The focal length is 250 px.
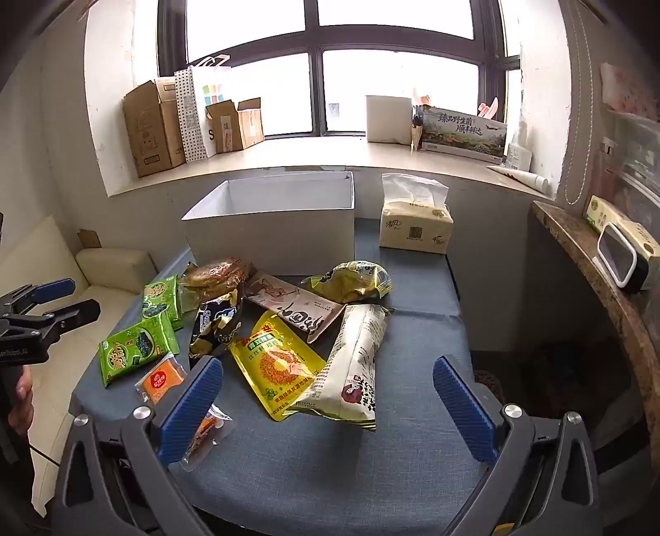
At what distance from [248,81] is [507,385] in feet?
5.62

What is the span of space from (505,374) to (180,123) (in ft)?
5.40

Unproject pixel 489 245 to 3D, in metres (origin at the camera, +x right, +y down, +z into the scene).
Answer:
(0.418, -0.103, 0.545)

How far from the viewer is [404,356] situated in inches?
11.60

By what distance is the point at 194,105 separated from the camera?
660mm

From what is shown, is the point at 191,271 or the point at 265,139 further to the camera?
the point at 265,139

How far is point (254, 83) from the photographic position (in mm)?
839

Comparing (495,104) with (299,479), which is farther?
(495,104)

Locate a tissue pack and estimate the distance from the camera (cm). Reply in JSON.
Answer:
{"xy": [415, 227], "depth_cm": 43.5}

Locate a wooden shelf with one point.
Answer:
(598,268)

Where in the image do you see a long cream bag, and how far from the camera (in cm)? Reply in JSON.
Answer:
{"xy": [355, 367], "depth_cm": 21.3}

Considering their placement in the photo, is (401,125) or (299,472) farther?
(401,125)

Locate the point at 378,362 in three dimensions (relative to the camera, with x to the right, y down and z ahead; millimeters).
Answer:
(65, 93, 292)

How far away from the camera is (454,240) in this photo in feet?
1.85

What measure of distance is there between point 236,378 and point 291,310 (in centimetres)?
11.4

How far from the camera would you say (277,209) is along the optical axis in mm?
556

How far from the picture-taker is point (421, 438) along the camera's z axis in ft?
0.70

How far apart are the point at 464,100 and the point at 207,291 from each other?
1.16m

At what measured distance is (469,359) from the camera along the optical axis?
28.2cm

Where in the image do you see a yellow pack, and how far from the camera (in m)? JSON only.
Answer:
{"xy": [276, 363], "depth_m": 0.279}

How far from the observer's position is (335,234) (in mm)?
373
